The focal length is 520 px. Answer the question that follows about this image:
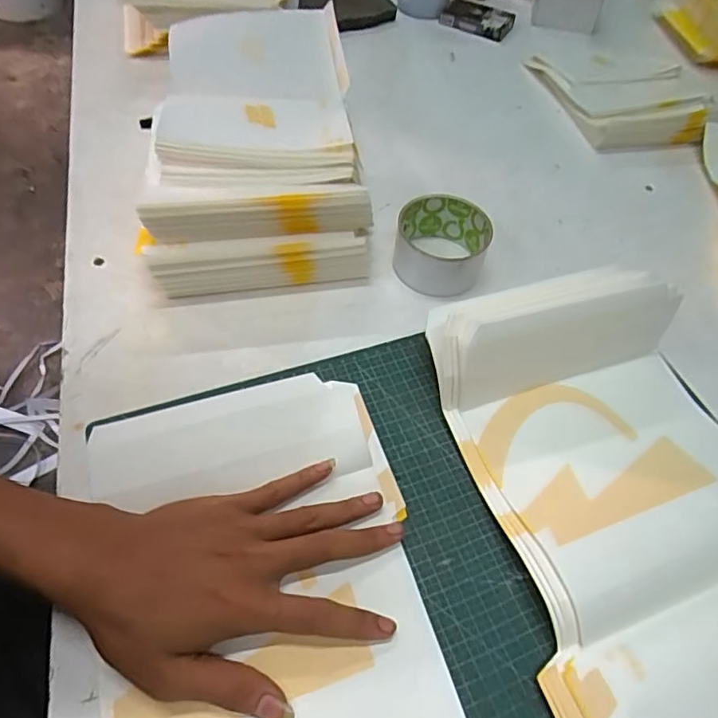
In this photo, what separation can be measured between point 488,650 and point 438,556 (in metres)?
0.059

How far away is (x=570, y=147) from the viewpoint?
2.025 feet

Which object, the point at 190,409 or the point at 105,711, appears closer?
the point at 105,711

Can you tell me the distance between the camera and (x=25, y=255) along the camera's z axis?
1442mm

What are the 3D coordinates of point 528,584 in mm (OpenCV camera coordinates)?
(107, 143, 325)

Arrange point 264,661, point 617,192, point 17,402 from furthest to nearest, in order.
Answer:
1. point 17,402
2. point 617,192
3. point 264,661

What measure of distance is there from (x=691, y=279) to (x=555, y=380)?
213mm

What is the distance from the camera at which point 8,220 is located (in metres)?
1.550

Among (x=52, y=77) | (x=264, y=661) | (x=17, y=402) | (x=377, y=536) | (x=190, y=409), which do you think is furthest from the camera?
(x=52, y=77)

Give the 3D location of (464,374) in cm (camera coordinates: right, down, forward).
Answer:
(7.4, 1.1, 36.5)

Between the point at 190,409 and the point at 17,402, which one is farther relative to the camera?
the point at 17,402

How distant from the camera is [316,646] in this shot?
0.294 metres

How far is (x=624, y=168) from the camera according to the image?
607 mm

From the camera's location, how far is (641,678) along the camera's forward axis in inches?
11.13

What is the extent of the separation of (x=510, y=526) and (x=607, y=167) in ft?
1.544

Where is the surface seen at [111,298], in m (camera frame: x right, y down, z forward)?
(-0.205, -0.050, 0.443)

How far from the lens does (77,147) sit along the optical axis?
0.584 meters

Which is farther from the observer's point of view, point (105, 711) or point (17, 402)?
point (17, 402)

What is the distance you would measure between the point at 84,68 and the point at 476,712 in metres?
0.803

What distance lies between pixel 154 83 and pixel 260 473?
56.4 cm

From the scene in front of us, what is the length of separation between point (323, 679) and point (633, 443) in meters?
0.264

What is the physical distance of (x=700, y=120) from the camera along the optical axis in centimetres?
62.9

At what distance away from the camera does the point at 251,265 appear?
425mm
